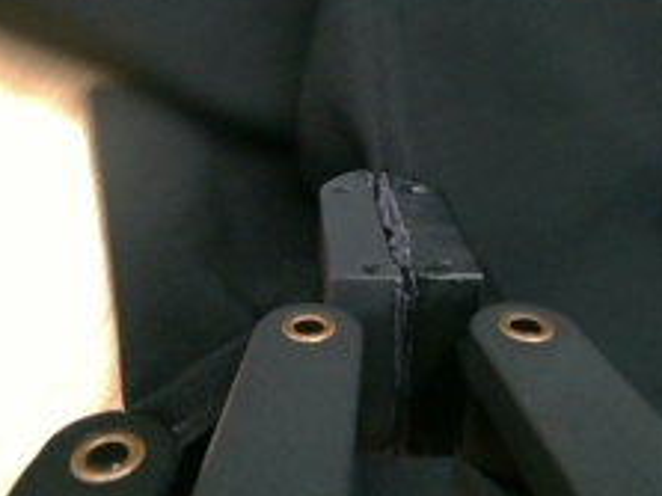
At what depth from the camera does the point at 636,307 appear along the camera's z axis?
0.198 metres

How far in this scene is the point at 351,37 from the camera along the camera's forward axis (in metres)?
0.150

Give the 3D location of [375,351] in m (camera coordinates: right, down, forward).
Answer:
(0.006, 0.014, 0.086)

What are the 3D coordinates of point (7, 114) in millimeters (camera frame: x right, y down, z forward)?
(-68, -28, 132)

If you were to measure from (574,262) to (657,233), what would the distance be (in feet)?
0.112

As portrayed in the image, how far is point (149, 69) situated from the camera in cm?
14.9

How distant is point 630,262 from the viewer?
0.200 m

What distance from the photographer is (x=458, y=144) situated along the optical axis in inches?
6.77

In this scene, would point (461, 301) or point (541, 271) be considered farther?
point (541, 271)

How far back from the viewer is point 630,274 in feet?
0.654

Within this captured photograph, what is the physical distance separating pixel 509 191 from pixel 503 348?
11.6 cm

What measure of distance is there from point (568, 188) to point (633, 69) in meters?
0.038

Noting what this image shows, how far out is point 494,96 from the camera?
173 millimetres

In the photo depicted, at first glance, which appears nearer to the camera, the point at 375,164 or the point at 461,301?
the point at 461,301

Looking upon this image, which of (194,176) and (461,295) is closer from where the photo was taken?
(461,295)

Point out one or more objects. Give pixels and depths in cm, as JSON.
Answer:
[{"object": "cloth", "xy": [485, 51], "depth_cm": 17.0}]

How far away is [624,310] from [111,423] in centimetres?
17.4

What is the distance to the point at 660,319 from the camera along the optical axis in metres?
0.200
